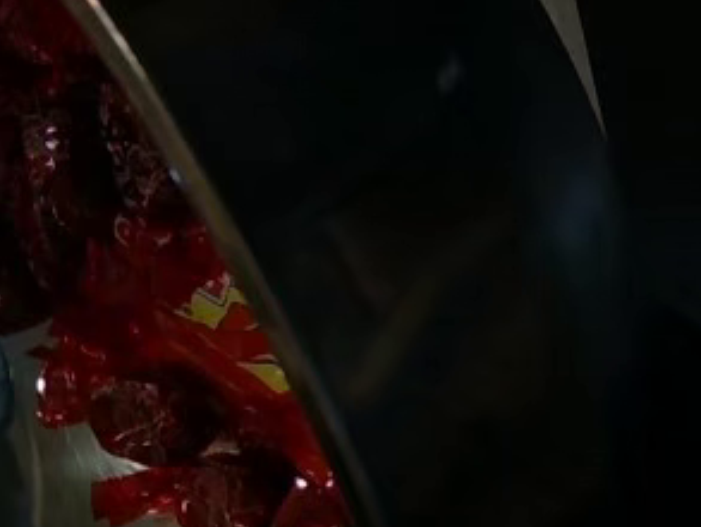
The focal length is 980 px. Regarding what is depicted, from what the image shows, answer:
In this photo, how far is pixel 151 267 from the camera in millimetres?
160

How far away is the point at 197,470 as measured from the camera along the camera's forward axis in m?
0.18

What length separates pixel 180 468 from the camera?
0.18 metres

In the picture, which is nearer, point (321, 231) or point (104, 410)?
point (321, 231)

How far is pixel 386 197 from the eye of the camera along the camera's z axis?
0.201 feet

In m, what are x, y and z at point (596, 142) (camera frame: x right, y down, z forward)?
(0.020, -0.010, 0.077)

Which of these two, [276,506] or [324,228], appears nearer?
[324,228]

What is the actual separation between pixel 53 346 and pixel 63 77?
0.182 ft

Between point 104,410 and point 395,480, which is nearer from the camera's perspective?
point 395,480

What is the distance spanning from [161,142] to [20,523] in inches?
6.89

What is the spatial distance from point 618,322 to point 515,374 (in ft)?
0.04

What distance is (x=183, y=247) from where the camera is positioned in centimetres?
15.2

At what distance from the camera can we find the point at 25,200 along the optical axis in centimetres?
16.4

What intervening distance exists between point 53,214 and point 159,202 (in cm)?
2.2

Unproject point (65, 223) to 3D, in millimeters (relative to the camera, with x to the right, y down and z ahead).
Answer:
(-43, -6, 162)

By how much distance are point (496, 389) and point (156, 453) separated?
0.13 m

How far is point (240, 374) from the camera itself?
6.57 inches

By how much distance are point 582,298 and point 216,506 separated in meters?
0.12

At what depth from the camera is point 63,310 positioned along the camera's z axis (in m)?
0.17

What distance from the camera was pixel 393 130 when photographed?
0.206 ft

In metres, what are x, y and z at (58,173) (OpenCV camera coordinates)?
(-0.043, -0.014, 0.155)
